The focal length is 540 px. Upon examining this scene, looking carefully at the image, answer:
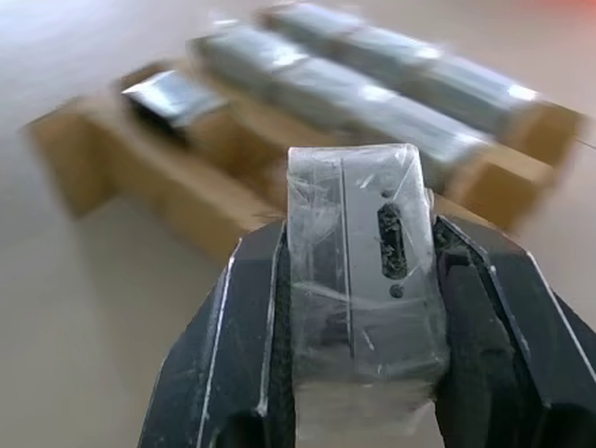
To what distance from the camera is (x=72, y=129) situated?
22.3 centimetres

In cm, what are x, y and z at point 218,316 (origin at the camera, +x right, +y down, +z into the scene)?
(-1.0, 1.1, 6.8)

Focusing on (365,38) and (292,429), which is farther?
(365,38)

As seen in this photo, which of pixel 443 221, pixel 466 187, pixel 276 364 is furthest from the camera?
pixel 466 187

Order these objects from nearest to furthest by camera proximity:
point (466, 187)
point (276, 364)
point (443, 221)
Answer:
point (276, 364) → point (443, 221) → point (466, 187)

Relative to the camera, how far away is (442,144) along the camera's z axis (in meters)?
0.198

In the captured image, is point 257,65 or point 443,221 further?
point 257,65

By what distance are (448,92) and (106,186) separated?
0.156 m

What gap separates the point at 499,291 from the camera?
69mm

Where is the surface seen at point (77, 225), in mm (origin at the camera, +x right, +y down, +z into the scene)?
(-97, 0, 237)

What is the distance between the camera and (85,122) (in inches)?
8.89

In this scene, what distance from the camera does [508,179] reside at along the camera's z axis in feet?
0.664

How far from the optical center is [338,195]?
0.287 feet

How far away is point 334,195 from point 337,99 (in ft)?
0.441

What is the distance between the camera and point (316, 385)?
0.074 metres

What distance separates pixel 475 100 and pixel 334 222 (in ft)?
0.510

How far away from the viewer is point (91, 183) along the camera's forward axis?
236mm

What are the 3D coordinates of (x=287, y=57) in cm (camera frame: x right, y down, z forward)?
(-0.5, -7.4, 23.6)

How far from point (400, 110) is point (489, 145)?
1.45 inches

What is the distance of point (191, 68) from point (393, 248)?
195 millimetres

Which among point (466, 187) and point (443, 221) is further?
point (466, 187)

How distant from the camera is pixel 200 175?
0.676 feet

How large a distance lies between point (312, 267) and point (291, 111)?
15.7cm
